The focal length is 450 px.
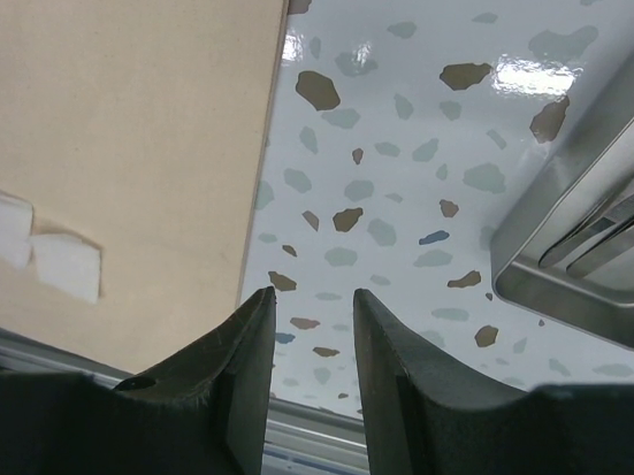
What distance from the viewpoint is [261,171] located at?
234mm

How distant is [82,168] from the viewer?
0.26 meters

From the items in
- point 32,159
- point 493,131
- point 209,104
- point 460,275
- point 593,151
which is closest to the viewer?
point 593,151

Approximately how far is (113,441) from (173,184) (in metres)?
0.23

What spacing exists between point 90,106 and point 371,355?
207mm

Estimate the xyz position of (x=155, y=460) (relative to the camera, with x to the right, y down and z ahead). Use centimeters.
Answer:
(-1.8, 2.5, 5.0)

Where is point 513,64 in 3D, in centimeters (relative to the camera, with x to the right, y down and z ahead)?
(7.6, -6.6, 17.3)

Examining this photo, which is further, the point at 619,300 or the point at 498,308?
the point at 498,308

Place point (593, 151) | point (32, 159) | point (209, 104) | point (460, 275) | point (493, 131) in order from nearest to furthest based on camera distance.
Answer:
1. point (593, 151)
2. point (493, 131)
3. point (209, 104)
4. point (460, 275)
5. point (32, 159)

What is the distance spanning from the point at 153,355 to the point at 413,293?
9.23 inches

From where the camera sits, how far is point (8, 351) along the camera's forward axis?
1.469ft

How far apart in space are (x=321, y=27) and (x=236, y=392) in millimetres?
154

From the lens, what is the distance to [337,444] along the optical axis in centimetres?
40.1

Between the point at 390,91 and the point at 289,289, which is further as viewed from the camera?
the point at 289,289

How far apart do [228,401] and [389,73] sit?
15.5cm

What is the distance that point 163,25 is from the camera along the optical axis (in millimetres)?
195

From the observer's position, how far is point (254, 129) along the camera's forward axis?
0.22 meters

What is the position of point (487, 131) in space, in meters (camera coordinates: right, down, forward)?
(0.072, -0.045, 0.192)

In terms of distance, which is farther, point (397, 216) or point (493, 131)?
point (397, 216)

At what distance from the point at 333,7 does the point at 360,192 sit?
0.09 meters

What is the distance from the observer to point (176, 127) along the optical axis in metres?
0.23

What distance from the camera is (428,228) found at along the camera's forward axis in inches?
9.11

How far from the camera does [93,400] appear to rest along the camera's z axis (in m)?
0.04
